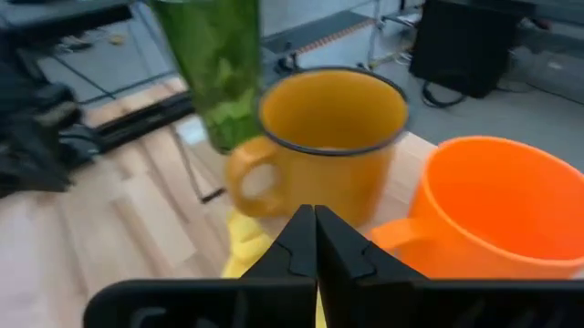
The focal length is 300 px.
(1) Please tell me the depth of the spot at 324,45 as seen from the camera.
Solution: around 106.6 inches
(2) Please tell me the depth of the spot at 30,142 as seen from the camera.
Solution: around 11.4 inches
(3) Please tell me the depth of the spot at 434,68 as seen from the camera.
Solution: around 86.3 inches
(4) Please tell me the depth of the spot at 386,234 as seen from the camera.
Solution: around 6.1 inches
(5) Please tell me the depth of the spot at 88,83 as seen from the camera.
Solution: around 96.5 inches
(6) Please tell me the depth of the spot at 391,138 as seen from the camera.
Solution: around 7.1 inches
